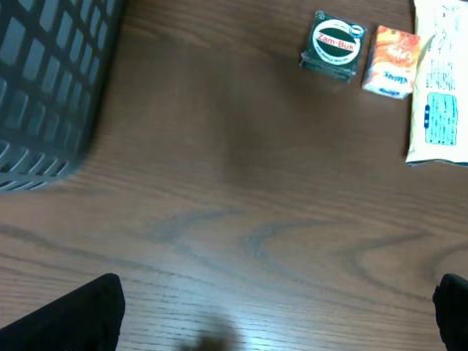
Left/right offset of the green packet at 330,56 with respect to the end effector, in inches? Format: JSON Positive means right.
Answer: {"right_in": 2.4}
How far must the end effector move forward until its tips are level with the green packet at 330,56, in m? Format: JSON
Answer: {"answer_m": 0.314}
